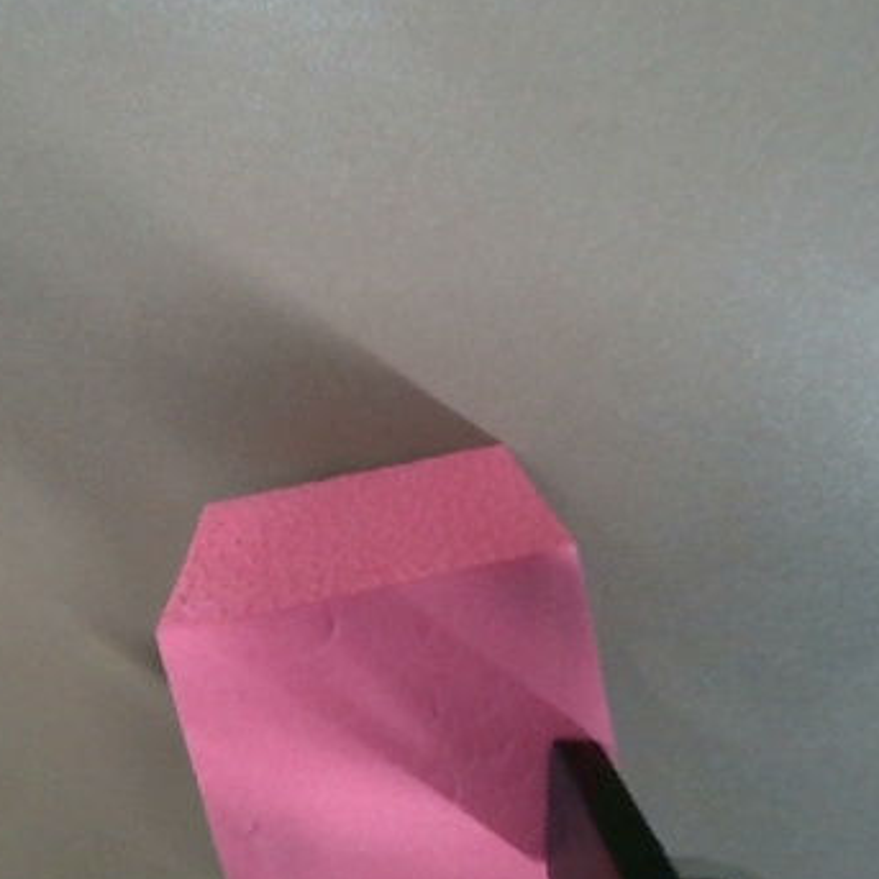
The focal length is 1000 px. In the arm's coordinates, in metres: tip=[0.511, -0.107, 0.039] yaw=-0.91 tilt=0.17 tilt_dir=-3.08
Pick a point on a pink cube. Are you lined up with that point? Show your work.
Pink cube: at (385, 734)
Spot straight below the gripper: (255, 786)
Gap right in the picture: about 0.022 m
Gap up in the picture: about 0.018 m
Picture right, in the arm's axes = (cos(yaw), sin(yaw)) = (cos(-0.91), sin(-0.91)) = (0.614, -0.790)
Picture up, in the arm's axes = (-sin(yaw), cos(yaw)) = (0.790, 0.614)
Move = gap right * picture right + gap up * picture up = 0.022 * (0.614, -0.790) + 0.018 * (0.790, 0.614) = (0.028, -0.006) m
Goal = tip + move = (0.511, -0.107) + (0.028, -0.006) = (0.539, -0.113) m
Distance to move = sqrt(0.028^2 + (-0.006)^2) = 0.029 m
Lined up (within 0.02 m)? 0.029 >= 0.02, so no
